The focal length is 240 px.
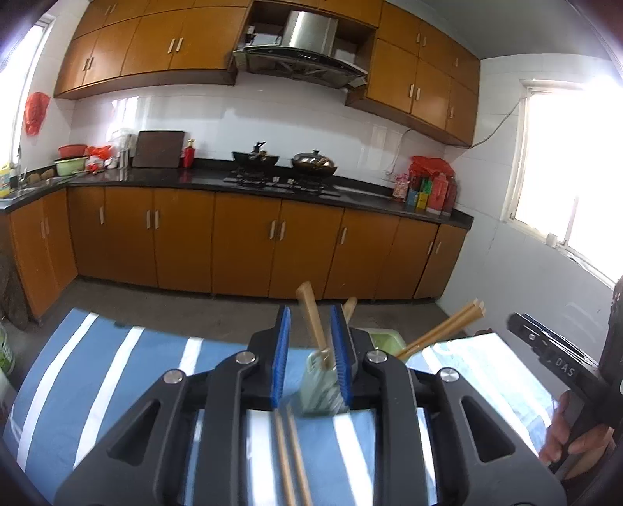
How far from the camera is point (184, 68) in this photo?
3.248 ft

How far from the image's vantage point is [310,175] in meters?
1.515

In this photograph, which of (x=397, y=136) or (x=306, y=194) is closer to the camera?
(x=306, y=194)

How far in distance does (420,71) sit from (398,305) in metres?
1.916

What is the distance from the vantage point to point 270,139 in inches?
65.19

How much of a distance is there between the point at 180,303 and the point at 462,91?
2.757 metres

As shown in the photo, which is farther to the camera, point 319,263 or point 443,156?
point 443,156

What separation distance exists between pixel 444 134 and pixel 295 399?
2115 millimetres

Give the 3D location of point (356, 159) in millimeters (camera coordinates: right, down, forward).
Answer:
(375, -784, 1860)

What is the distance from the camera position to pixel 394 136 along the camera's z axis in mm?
1838

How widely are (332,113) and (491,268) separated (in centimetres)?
173.9

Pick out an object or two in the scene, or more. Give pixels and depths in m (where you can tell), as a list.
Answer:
- green utensil holder (321, 393): 0.284 m
- table (97, 382)

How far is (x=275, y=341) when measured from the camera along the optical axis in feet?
0.298

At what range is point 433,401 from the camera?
0.209ft

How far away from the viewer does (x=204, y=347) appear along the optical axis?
39.6cm

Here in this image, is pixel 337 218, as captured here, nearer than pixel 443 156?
Yes

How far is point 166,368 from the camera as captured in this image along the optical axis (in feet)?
1.063

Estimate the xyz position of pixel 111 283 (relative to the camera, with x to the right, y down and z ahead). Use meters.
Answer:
(-1.461, 0.219, 1.287)
